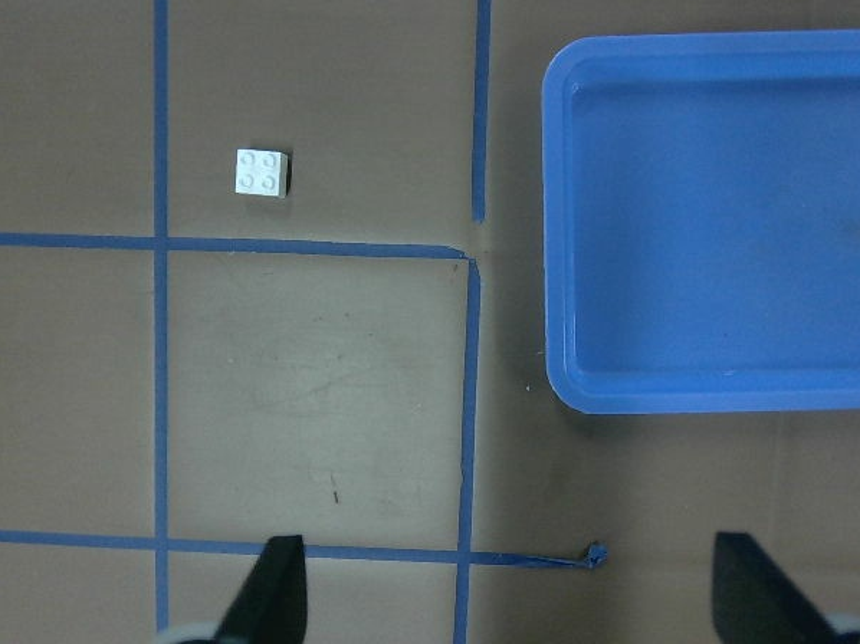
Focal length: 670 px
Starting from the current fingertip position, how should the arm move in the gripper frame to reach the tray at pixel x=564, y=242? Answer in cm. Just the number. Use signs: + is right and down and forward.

5.8, -6.4, 32.3

